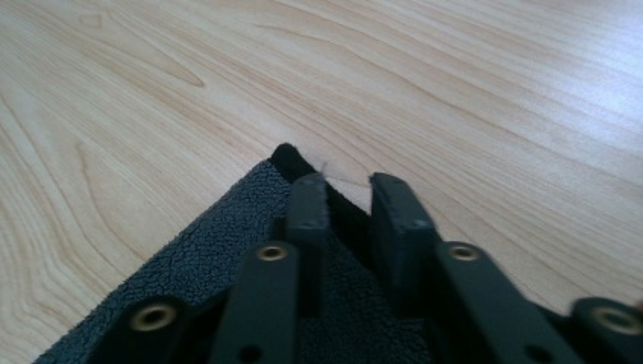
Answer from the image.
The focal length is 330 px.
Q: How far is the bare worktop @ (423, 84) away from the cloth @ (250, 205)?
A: 9 centimeters
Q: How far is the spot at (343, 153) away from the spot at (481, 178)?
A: 5 centimeters
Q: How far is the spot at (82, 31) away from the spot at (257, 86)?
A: 13 centimeters
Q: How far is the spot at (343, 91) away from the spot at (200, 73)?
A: 7 centimeters
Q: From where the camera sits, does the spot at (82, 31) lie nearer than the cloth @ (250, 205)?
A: no
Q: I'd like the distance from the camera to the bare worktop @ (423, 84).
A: 14 centimeters
